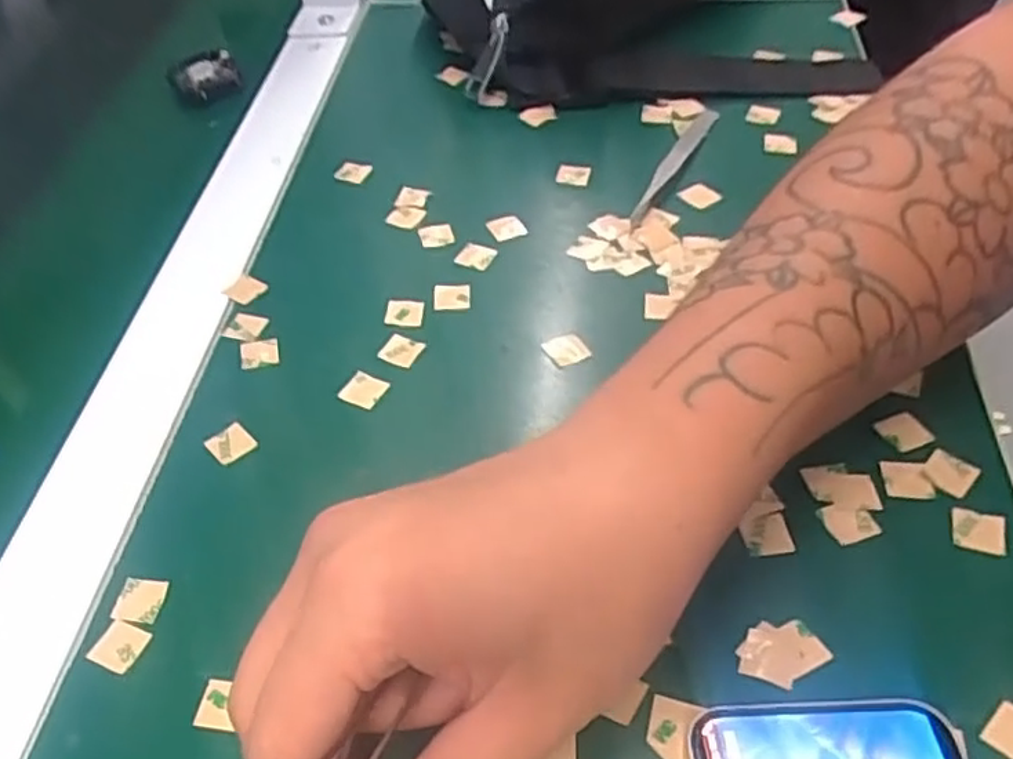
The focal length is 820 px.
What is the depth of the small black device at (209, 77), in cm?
49.8
